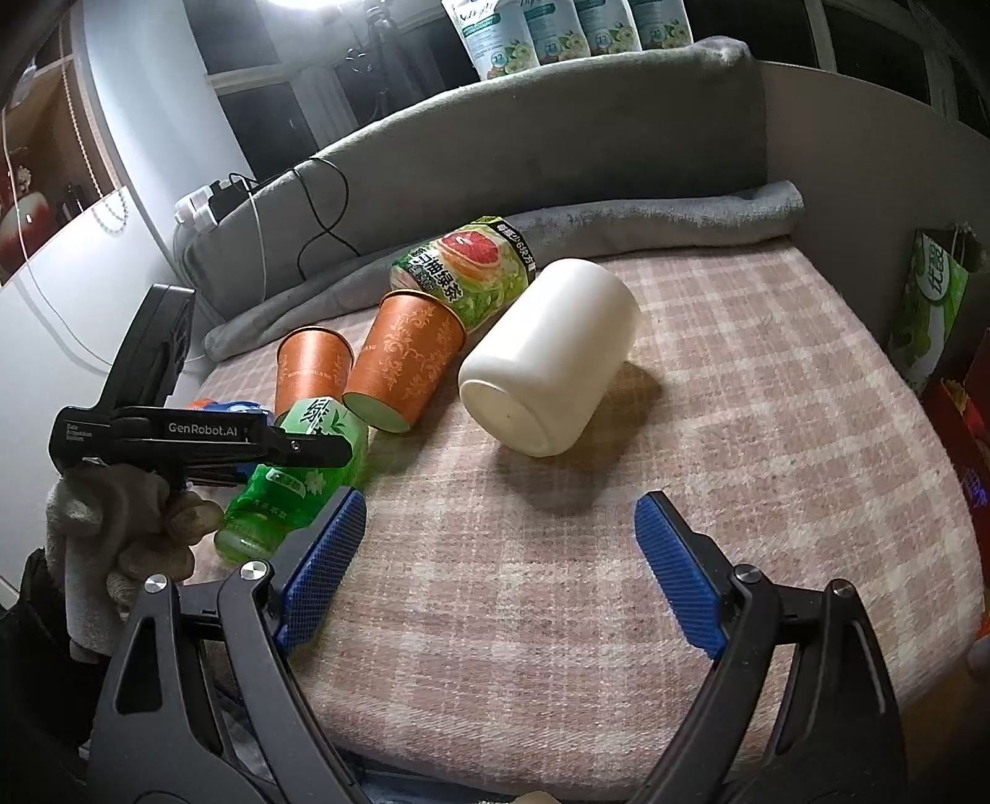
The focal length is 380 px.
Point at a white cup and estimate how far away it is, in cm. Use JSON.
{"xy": [534, 381], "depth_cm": 16.1}
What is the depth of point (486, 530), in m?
0.18
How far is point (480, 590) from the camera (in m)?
0.16
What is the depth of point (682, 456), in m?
0.17
